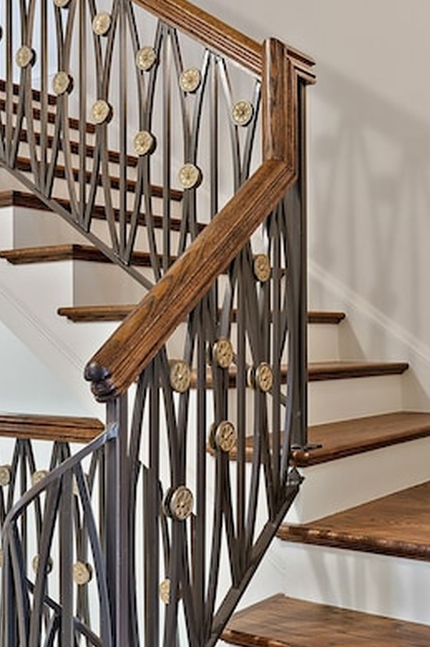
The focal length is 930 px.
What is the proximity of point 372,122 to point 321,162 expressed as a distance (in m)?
0.26

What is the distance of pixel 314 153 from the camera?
3.76 metres

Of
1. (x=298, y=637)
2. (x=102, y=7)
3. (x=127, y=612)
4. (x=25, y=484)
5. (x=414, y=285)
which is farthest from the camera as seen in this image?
(x=102, y=7)

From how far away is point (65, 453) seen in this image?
2850 millimetres

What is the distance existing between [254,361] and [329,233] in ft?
5.61

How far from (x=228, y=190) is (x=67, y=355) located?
152 centimetres

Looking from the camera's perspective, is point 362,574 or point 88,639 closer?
point 88,639

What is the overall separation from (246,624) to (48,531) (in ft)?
1.95

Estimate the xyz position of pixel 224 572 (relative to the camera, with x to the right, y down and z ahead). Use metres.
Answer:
(0.02, 0.64, 2.37)

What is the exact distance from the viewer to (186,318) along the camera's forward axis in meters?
1.81

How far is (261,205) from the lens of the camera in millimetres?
2059

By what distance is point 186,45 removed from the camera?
401cm

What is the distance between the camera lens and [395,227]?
3566 millimetres

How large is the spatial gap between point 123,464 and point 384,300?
7.18 feet

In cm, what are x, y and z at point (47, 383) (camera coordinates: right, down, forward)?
(-84, 30, 462)

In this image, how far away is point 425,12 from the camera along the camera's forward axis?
348 centimetres

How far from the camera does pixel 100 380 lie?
61.8 inches

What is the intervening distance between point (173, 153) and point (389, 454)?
199cm

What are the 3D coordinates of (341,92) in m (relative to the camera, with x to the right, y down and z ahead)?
(0.50, -0.91, 3.70)

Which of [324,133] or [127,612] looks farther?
[324,133]

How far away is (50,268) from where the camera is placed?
2.77 metres

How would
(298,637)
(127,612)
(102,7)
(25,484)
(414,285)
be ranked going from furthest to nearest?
(102,7) > (414,285) > (25,484) > (298,637) > (127,612)

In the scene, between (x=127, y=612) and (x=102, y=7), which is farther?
(x=102, y=7)
